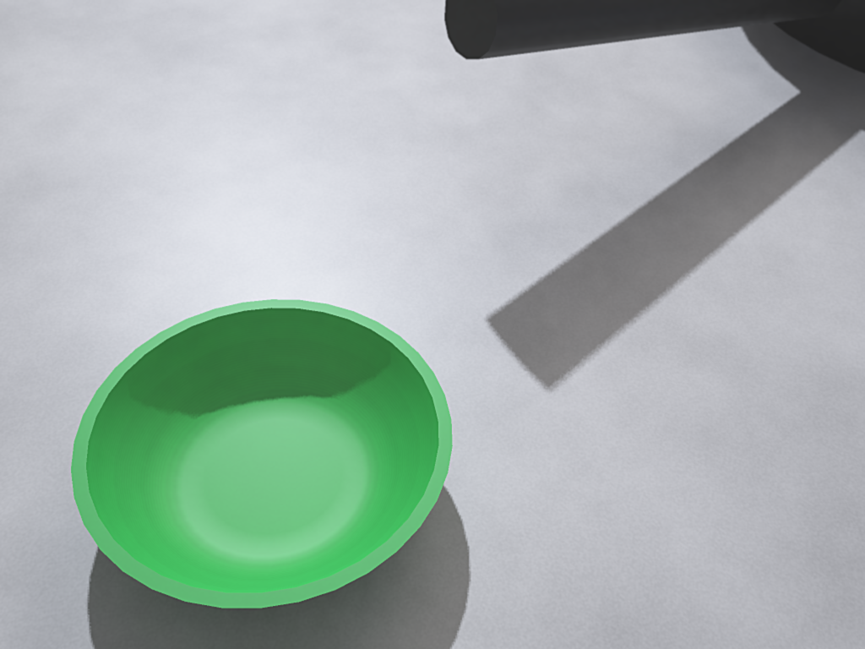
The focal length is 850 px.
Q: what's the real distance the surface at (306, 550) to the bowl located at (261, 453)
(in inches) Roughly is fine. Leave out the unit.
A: 1
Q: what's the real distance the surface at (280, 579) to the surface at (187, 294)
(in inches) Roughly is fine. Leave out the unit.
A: 4
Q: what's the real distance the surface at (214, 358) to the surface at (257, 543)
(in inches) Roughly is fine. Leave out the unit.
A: 2
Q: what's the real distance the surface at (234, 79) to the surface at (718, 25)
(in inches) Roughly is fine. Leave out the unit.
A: 7
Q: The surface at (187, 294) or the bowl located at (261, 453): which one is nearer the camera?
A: bowl located at (261, 453)
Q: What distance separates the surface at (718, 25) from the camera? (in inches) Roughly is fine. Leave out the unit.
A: 11
